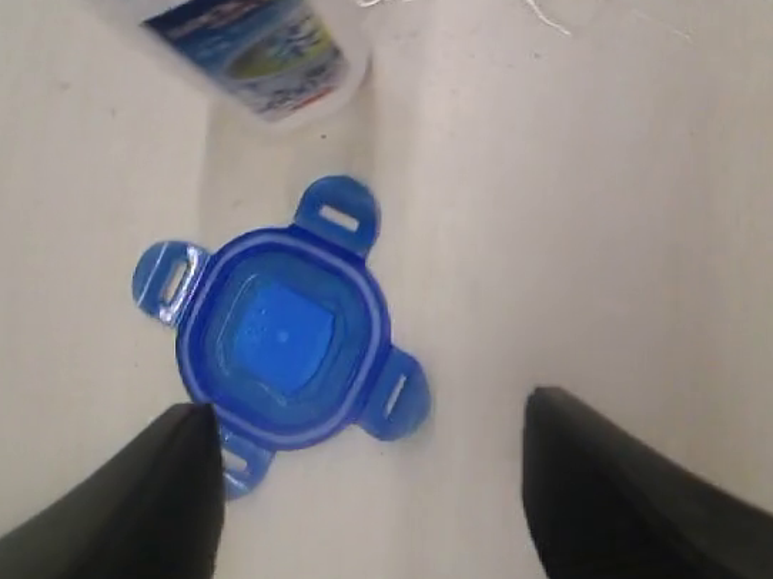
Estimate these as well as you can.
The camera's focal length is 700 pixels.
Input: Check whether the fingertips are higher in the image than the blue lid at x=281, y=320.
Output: no
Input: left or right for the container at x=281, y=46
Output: left
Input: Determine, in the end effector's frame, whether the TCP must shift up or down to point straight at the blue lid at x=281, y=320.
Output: down
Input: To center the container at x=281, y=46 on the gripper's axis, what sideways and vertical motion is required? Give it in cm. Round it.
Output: left 3, up 7
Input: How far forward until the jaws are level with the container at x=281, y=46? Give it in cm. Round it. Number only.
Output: 13
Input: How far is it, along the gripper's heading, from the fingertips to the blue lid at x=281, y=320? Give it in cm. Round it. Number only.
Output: 16
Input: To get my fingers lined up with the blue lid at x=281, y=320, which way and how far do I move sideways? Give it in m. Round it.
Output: left 0.03
